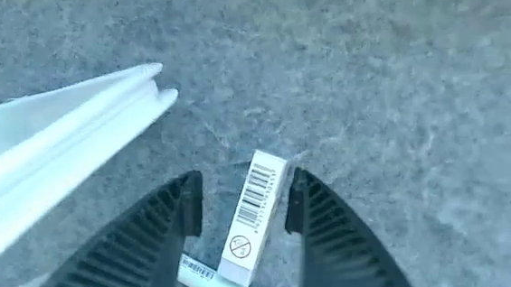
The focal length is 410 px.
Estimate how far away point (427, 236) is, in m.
0.177
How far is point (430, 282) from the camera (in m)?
0.175
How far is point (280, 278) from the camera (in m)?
0.192
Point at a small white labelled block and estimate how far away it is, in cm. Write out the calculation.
Pixel: (250, 226)
Opposite edges: (233, 281), (272, 155)
Size in the image = √((272 − 233)² + (281 − 155)²) = 132 px
Actual size ≈ 5.9 cm
Depth = focal length × actual size ÷ size in the image = 410 × 5.9 ÷ 132 = 18.3 cm
